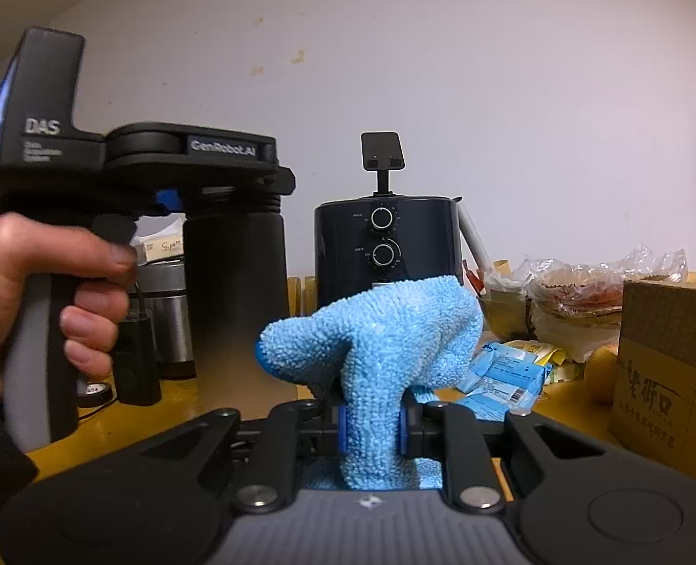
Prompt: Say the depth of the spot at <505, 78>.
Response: It's roughly 92.6 cm from the lens.

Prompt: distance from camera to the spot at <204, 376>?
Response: About 25.1 cm from the camera.

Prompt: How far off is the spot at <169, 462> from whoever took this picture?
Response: I'd say 6.6 cm.

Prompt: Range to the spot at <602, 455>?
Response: It's 6.3 cm away.

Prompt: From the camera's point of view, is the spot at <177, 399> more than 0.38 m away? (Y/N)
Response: Y.

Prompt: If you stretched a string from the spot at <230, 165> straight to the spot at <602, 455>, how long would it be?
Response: I'd say 17.3 cm.

